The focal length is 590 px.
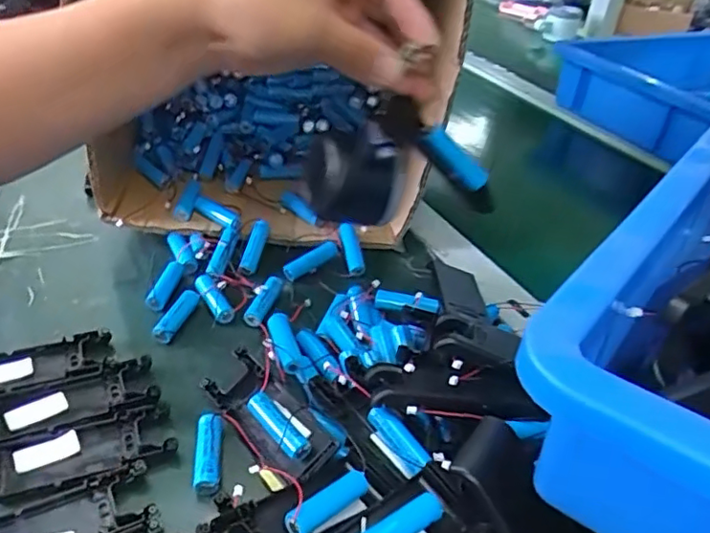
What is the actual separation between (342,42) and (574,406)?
22.9 centimetres

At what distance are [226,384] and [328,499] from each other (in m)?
0.119

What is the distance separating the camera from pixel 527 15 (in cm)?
131.9

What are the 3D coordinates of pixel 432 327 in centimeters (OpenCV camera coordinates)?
(5.1, 4.0, 38.2)

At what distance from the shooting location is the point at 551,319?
0.654 ft

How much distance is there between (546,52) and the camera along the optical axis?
112.8cm

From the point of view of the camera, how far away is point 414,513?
0.919 feet

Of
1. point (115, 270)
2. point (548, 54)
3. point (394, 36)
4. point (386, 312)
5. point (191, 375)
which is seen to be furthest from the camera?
point (548, 54)

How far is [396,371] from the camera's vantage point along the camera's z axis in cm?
35.5

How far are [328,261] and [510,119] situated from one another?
1.854 ft

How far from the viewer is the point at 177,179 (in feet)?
1.849

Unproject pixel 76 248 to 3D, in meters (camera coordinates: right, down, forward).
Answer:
(-0.246, -0.016, 0.512)

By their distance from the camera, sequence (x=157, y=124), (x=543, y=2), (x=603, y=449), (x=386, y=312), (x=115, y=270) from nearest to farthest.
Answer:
(x=603, y=449), (x=386, y=312), (x=115, y=270), (x=157, y=124), (x=543, y=2)

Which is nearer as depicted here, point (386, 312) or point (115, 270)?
point (386, 312)

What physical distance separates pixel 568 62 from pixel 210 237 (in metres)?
0.545

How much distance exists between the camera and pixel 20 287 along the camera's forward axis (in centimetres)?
45.9

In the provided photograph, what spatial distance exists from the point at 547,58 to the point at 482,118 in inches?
8.43

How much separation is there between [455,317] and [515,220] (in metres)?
0.779

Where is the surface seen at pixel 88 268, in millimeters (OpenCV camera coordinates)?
(-225, 2, 490)

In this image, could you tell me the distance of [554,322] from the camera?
19.7cm

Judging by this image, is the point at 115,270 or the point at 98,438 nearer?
the point at 98,438

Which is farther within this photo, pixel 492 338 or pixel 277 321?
pixel 277 321

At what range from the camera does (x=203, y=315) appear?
1.476 feet
